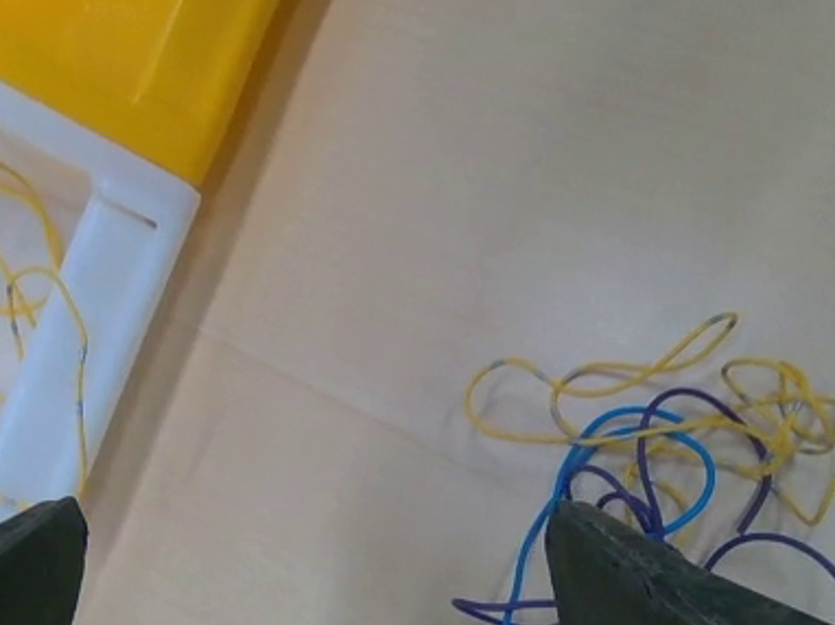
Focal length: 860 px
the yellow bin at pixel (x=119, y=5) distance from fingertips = 23.7 centimetres
